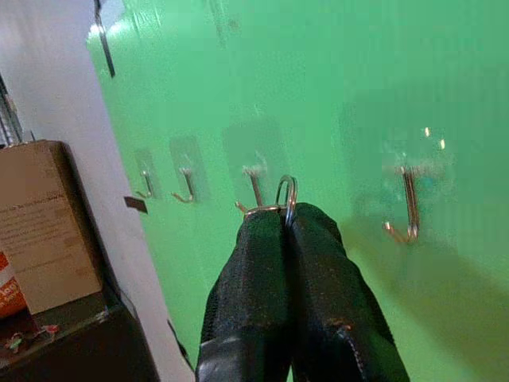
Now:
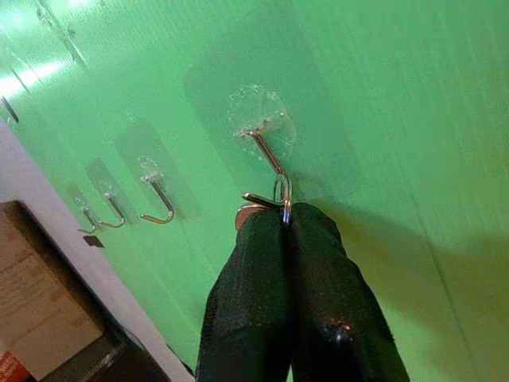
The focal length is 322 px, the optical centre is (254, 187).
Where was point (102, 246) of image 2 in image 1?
[146, 211]
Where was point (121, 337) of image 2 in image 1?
[114, 298]
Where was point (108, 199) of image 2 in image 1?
[184, 174]
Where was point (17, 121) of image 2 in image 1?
[112, 76]
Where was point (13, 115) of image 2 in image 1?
[109, 68]
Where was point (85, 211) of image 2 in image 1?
[147, 176]
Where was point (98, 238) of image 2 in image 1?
[145, 203]
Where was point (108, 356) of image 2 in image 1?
[103, 312]
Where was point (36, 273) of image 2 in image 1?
[60, 215]
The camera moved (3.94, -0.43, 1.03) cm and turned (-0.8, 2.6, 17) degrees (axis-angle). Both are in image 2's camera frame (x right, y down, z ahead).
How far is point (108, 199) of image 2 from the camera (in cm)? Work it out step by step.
In image 1: (184, 174)
Lens distortion: small
Without the rotation = (184, 174) rotated by (0.8, -2.6, -17) degrees = (167, 193)
Shift in x = 167 − 108 = 59 px
Pixels from centre = 167 − 254 = -87 px
Depth = (focal length × move right − pixels from centre × move ahead) / shift = (322 × 3.94 − (-87) × 1.03) / 59 = (1268.68 − (-89.61)) / 59 = 1358.29 / 59 = 23.0 cm
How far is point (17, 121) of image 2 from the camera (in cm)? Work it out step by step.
In image 1: (112, 76)
Lens distortion: small
Without the rotation = (112, 76) rotated by (0.8, -2.6, -17) degrees = (66, 118)
Shift in x = 66 − 17 = 49 px
Pixels from centre = 66 − 254 = -188 px
Depth = (focal length × move right − pixels from centre × move ahead) / shift = (322 × 3.94 − (-188) × 1.03) / 49 = (1268.68 − (-193.64)) / 49 = 1462.32 / 49 = 29.8 cm
